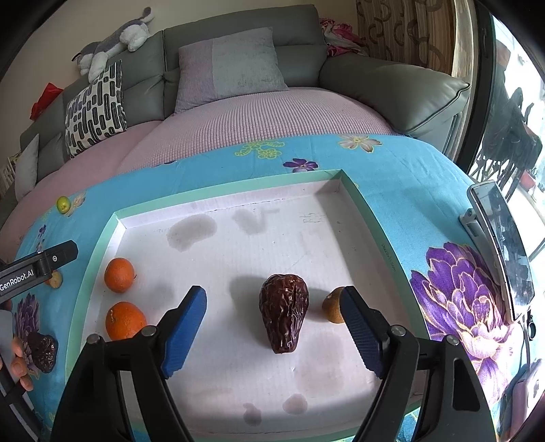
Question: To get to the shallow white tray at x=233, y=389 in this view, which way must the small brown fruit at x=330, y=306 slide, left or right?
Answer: left

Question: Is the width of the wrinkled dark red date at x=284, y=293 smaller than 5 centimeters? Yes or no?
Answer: Yes.

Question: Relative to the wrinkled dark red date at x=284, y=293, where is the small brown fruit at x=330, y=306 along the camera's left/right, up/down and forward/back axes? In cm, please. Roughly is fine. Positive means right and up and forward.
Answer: [3, -1, 0]

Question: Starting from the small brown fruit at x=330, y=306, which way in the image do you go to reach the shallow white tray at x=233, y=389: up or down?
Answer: down

